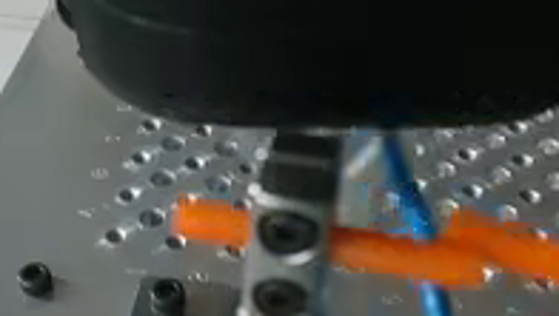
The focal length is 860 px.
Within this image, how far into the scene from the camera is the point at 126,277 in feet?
0.89

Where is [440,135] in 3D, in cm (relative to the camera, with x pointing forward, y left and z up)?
(33.7, -6.2, 0.9)

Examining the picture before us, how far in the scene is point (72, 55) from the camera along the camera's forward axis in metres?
0.36

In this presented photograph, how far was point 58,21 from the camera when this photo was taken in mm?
381

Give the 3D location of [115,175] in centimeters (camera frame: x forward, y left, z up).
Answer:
(30.8, 5.9, -0.6)

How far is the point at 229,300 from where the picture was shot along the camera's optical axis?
0.860 ft

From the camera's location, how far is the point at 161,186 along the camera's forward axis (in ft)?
1.00

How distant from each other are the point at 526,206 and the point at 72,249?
6.19 inches

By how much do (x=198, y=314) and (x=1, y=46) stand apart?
143.7 centimetres

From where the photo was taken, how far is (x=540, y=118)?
13.70 inches

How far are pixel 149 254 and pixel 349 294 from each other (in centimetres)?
6.6

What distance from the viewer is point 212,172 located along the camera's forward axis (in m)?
0.31

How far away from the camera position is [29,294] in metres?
0.26

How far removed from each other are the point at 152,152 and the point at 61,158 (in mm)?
33

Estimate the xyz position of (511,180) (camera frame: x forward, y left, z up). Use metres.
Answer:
(0.319, -0.084, -0.008)

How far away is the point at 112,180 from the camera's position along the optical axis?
1.004ft
